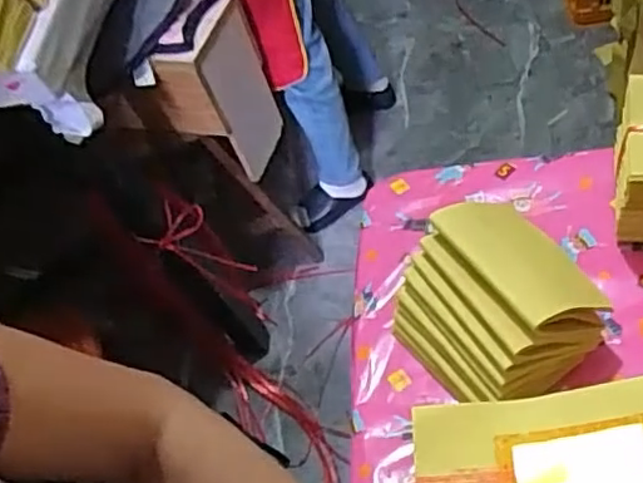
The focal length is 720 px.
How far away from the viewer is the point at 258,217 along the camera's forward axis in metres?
1.676

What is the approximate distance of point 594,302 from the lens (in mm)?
580

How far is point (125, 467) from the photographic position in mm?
404

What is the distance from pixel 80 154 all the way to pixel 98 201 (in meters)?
0.080

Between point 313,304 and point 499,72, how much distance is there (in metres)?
0.792

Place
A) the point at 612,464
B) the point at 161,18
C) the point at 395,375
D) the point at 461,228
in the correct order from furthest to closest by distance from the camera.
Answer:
the point at 161,18, the point at 395,375, the point at 461,228, the point at 612,464

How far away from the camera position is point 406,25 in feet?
6.834

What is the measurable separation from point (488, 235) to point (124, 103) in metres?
0.959

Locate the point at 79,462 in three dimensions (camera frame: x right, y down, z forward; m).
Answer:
(-0.116, 0.112, 0.394)

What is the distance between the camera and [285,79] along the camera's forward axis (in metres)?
1.552

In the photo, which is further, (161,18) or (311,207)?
(311,207)

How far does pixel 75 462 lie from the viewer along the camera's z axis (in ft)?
1.295

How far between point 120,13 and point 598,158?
900 mm

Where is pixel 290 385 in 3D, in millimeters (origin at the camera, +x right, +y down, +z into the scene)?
(-57, 312, 1587)

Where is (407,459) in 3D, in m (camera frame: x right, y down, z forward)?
(0.081, 0.202, 0.653)

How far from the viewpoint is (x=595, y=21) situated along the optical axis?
1.766 m

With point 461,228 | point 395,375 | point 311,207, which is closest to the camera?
point 461,228

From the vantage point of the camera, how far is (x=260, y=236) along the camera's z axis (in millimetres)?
1704

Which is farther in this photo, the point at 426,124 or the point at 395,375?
the point at 426,124

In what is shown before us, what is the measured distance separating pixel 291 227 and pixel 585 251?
1.014 m

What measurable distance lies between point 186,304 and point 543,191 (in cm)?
82.4

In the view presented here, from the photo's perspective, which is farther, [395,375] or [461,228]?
[395,375]

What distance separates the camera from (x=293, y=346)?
1.636 metres
